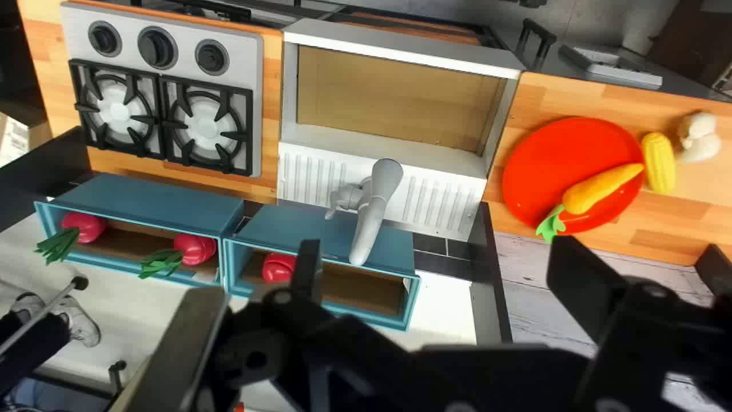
> Turning the picture 90 degrees anticlockwise into portrait, which half would hold the yellow corn, the bottom or top?
top
> To slide the yellow corn toward the centre of the photo, which side of it should you push on, left or right?
right
> Which way should the white doll slide to get closer to the centre of the photo, right or left?
left
